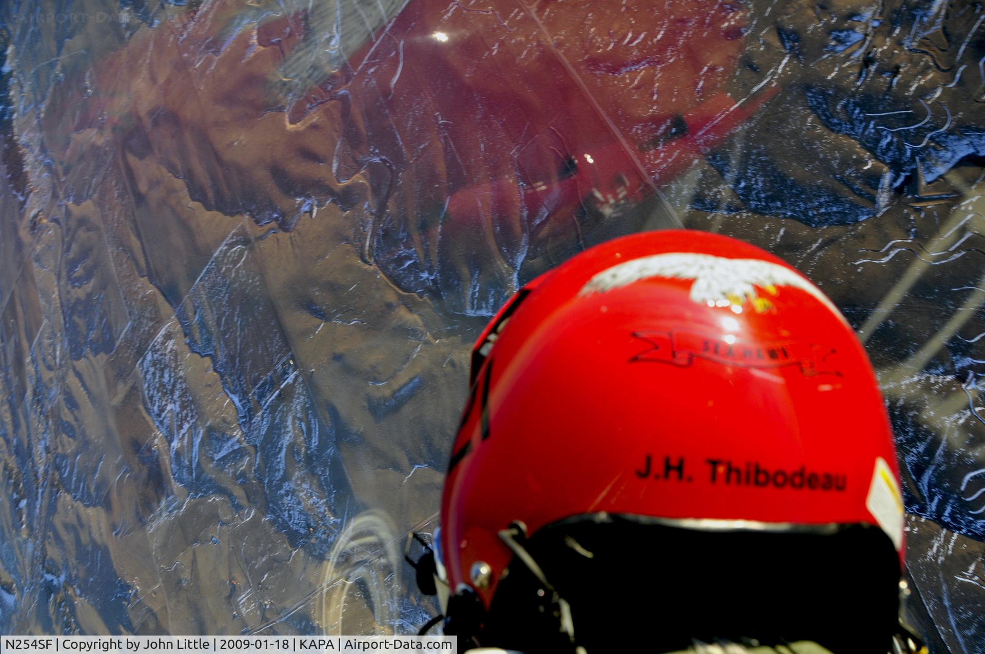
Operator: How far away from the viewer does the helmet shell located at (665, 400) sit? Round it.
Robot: 23 in
